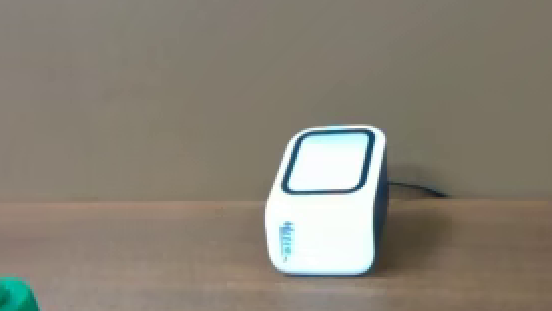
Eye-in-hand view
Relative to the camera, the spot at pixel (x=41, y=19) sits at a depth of 0.714 m.
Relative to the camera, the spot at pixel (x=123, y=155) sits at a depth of 0.746 m.
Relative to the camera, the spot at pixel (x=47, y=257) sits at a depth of 0.648 m.
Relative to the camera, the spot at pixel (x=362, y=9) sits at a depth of 0.590 m.
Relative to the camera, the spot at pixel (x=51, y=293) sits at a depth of 0.571 m.
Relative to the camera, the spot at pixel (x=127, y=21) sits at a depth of 0.679 m.
